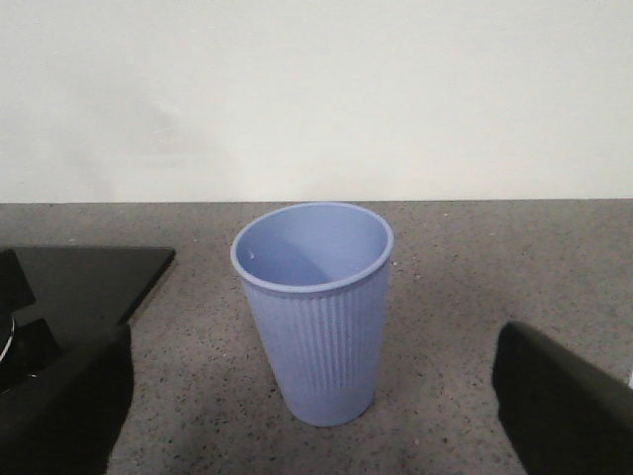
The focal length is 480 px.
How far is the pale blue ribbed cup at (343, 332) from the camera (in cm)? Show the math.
True size ≈ 12.1 cm
Edge pixels: (296, 205), (370, 402)
Size in pixels = √((370 − 296)² + (402 − 205)²) = 210 px
Depth = focal length × true size ÷ size in pixels = 480 × 12.1 ÷ 210 = 27.7 cm
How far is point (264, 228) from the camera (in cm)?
27.2
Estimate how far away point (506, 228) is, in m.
0.440
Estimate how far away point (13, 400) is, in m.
0.074
